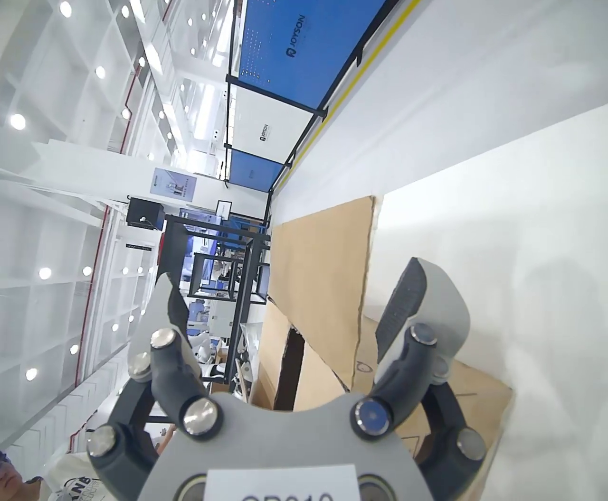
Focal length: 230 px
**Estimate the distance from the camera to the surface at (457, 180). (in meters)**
The surface at (457, 180) has a depth from the camera of 0.269 m.

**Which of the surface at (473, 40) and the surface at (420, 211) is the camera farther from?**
Checking the surface at (473, 40) against the surface at (420, 211), the farther from the camera turns out to be the surface at (473, 40).

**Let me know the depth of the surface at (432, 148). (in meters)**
The camera is separated from the surface at (432, 148) by 1.089 m.

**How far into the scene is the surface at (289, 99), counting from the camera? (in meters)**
The surface at (289, 99) has a depth from the camera of 2.555 m.

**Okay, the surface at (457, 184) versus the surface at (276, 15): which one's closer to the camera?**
Of the surface at (276, 15) and the surface at (457, 184), the one nearer the lens is the surface at (457, 184).

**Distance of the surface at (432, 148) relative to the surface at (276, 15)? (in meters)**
The distance from the surface at (276, 15) to the surface at (432, 148) is 1.696 m.

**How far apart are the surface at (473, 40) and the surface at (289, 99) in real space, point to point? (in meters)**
distance from the surface at (473, 40) to the surface at (289, 99) is roughly 2.020 m

